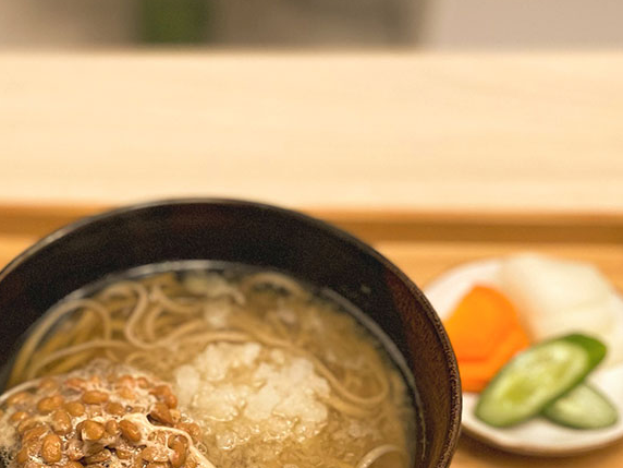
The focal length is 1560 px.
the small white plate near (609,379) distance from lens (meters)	0.590
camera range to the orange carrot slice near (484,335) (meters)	0.594
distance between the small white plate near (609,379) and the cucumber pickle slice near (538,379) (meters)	0.035
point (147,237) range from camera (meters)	0.564
